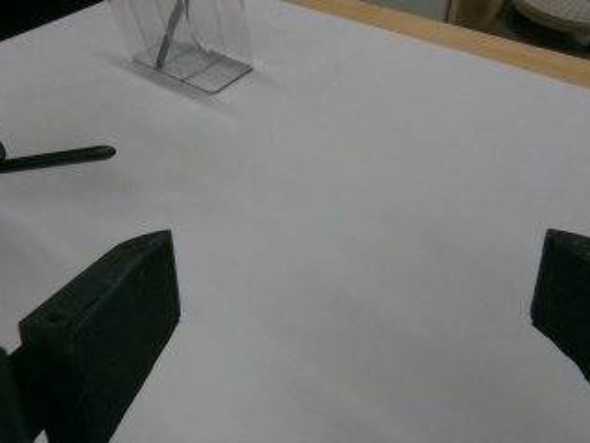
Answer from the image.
Distance between the container at pixel column 190, row 43 and point column 559, row 250 please
(Unit: inches)
13.3

Distance between point column 23, row 122 and point column 395, row 229 please
(Unit: inches)
13.3

Distance between point column 268, row 242 and point column 168, row 253 please
(Unit: inches)
6.7

Distance between point column 297, row 21 and point column 37, row 106 please
(Unit: inches)
11.2

What's the range from the camera to point column 168, row 253? (Unit: inches)
3.5

Work out how far the container at pixel column 190, row 43 is from the camera's viewpoint. (Unit: inches)
13.5

For this photo, is point column 37, row 106 or point column 395, row 229 closer to the camera?
point column 395, row 229

